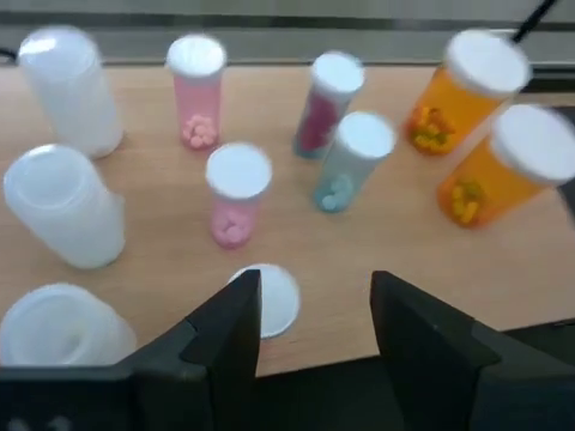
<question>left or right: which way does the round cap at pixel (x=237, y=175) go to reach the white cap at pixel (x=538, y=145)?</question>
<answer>right</answer>
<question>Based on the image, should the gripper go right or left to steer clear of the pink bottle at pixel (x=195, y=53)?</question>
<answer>right</answer>
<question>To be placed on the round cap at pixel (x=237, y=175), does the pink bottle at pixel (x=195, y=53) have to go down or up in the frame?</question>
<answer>down</answer>
